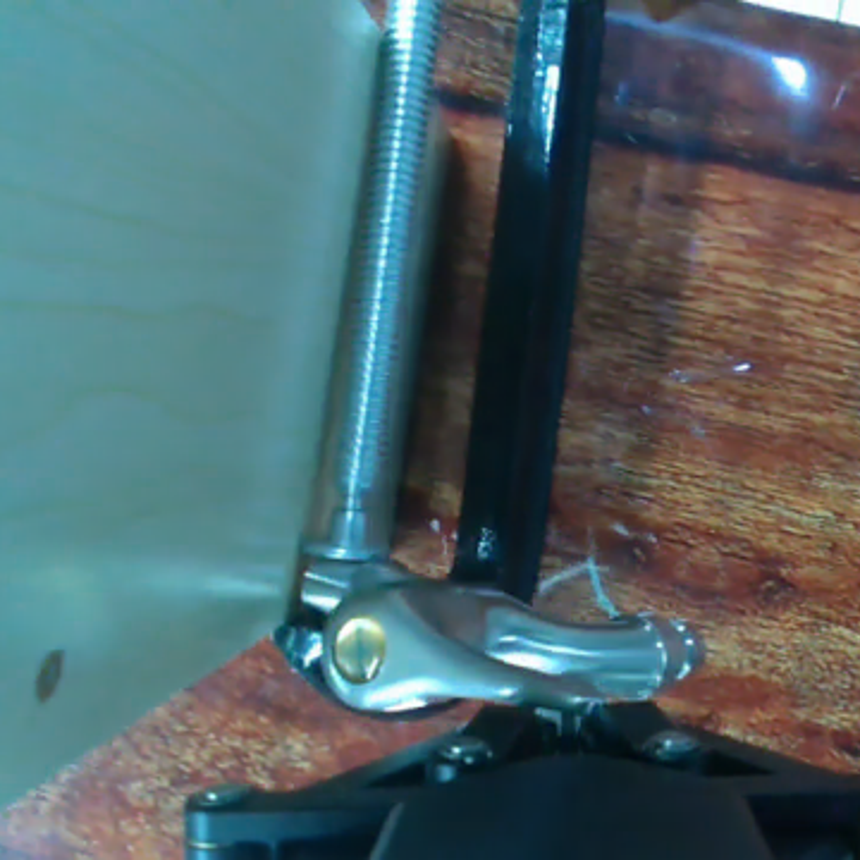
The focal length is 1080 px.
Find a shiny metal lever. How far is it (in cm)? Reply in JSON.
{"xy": [424, 643], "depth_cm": 24.0}
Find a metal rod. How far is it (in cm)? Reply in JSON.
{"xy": [550, 108], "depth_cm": 37.8}
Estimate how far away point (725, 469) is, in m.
0.42
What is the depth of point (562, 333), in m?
0.41
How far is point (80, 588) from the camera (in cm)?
18.2
